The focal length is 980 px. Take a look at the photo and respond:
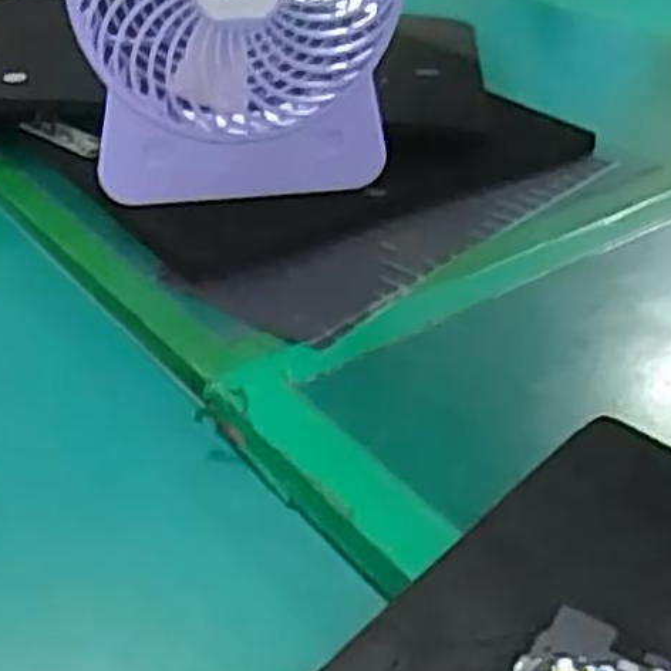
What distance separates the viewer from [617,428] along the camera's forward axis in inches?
11.98

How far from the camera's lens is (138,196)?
1.460 feet

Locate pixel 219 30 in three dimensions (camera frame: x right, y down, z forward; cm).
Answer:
(-5.0, -13.1, 41.2)

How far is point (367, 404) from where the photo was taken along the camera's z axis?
363mm

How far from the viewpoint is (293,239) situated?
1.439 feet

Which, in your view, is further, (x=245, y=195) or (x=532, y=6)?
(x=532, y=6)

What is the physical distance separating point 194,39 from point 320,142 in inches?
2.90

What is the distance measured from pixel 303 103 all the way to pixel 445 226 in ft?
0.290

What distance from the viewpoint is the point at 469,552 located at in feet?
0.921

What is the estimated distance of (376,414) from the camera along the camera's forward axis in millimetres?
364

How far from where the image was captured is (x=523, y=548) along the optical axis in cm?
27.9

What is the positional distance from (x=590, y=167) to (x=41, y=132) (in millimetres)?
288

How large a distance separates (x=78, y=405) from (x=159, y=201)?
0.103m

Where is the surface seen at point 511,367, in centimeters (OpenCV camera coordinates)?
(6.9, 1.2, 39.4)

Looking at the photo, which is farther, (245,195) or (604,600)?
(245,195)

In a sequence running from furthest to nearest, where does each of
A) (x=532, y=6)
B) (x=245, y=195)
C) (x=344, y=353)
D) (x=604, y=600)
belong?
1. (x=532, y=6)
2. (x=245, y=195)
3. (x=344, y=353)
4. (x=604, y=600)

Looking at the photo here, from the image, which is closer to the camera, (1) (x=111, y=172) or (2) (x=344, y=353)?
(2) (x=344, y=353)

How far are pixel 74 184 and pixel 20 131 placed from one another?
2.41 inches

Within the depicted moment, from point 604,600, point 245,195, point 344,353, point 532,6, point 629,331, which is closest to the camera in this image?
point 604,600

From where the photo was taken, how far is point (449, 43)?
62.0 centimetres

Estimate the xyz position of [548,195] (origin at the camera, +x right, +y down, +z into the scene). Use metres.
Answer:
(0.102, -0.068, 0.480)

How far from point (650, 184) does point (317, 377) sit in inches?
8.65

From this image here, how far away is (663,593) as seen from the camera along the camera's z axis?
0.859 ft
